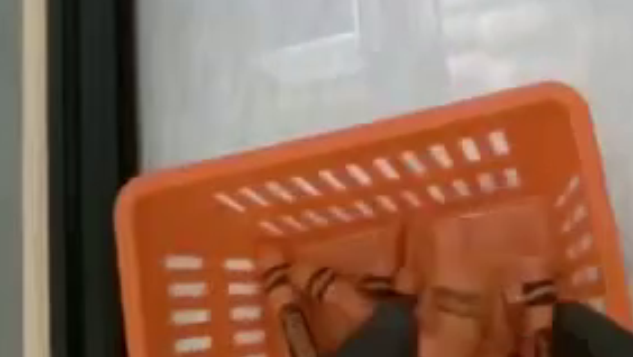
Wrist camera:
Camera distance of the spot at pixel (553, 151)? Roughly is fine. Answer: The camera is 7in from the spot at pixel (553, 151).
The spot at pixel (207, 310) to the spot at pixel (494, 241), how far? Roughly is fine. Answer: Close to 3in.
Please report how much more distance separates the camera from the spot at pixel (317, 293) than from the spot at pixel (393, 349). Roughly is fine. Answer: Approximately 5in.
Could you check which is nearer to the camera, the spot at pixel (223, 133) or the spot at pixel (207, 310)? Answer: The spot at pixel (207, 310) sits closer.
